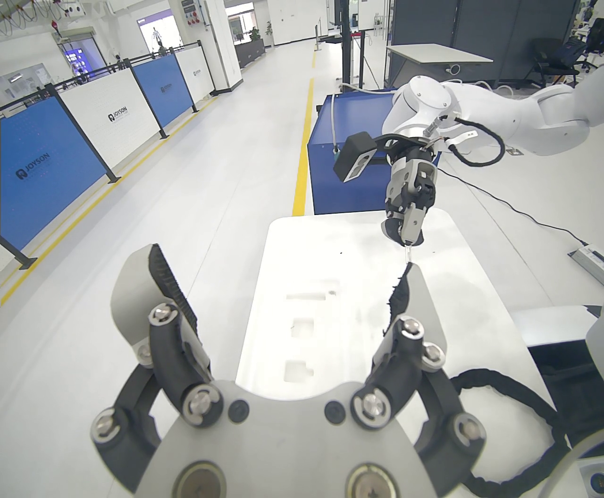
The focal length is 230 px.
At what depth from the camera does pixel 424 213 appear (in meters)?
0.296

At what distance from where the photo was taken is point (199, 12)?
13.876 feet

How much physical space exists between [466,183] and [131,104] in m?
4.298

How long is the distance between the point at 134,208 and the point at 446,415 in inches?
111.04

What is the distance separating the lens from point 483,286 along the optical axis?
526mm

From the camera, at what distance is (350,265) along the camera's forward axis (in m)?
0.638

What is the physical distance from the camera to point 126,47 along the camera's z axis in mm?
4613

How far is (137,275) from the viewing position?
0.291ft

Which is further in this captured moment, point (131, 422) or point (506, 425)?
point (506, 425)

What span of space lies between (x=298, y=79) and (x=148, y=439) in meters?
6.383

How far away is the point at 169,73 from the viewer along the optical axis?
12.589 ft

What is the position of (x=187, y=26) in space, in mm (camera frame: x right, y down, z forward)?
(-2172, -4831, 4434)

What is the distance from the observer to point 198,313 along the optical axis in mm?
1321

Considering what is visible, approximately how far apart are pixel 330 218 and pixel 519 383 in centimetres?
61.5

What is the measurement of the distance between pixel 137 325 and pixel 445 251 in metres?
0.728

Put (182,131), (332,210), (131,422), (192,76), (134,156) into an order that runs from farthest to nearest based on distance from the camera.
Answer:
(192,76)
(182,131)
(134,156)
(332,210)
(131,422)

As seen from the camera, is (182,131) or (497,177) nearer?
(497,177)

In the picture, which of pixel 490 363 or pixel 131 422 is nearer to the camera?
pixel 131 422

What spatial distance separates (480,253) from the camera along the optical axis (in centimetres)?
131.8

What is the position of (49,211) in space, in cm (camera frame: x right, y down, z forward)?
(-257.7, -45.2, 224.9)

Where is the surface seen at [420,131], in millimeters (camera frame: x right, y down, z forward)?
(195, -181, 325)

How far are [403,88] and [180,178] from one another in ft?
9.022

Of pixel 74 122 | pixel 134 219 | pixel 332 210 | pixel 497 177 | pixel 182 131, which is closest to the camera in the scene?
pixel 332 210
